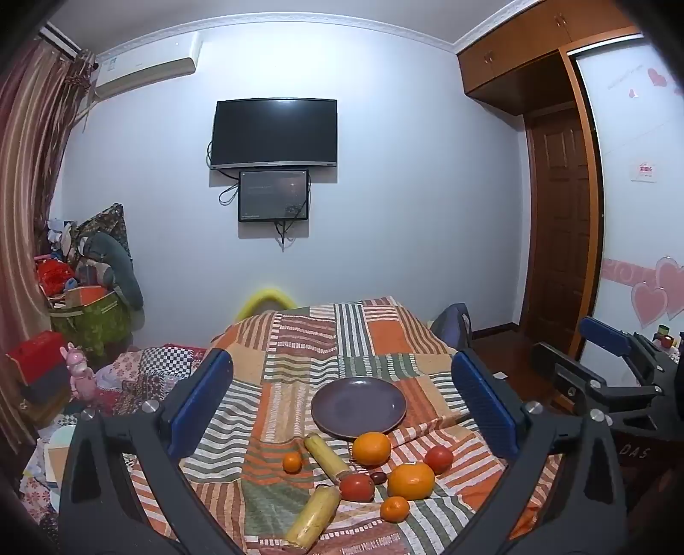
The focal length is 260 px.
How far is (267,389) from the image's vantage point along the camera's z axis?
556mm

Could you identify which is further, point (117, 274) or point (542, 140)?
point (542, 140)

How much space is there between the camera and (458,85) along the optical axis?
1522mm

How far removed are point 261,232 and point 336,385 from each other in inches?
43.67

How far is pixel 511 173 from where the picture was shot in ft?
5.855

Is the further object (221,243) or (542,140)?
(542,140)

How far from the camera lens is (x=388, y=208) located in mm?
1593

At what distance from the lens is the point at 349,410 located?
0.480 meters

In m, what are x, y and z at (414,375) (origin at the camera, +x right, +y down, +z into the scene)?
(0.181, 0.253, 0.612)

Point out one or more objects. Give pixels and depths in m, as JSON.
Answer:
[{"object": "small dark fruit", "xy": [378, 477], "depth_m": 0.303}, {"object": "wooden door", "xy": [560, 230], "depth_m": 1.522}, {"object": "cloth-covered table", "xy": [376, 324], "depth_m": 0.851}, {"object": "TV", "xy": [275, 132], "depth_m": 1.278}, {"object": "empty purple plate", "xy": [358, 406], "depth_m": 0.492}]

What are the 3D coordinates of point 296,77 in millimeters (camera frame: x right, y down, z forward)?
(-289, -1246, 1288)

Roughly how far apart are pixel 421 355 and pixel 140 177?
175.4 centimetres

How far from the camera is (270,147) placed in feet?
4.229

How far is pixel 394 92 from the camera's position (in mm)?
1441

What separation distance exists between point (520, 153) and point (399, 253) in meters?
1.568

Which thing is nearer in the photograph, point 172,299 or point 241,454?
point 241,454

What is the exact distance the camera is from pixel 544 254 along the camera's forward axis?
67.15 inches

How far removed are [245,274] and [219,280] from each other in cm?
16.4
